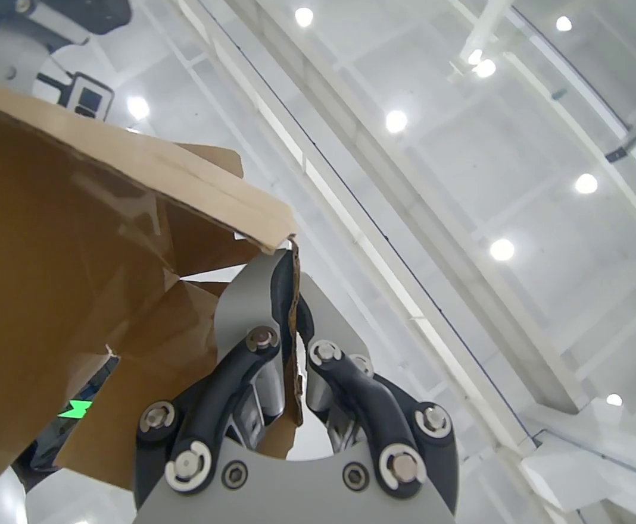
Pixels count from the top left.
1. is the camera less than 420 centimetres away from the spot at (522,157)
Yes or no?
No
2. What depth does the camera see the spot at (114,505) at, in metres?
5.894
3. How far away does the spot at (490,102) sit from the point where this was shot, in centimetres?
700.8
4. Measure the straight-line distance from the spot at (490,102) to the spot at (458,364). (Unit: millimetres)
6102
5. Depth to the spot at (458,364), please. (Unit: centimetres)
551.8
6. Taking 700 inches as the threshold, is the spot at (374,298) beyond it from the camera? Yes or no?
No
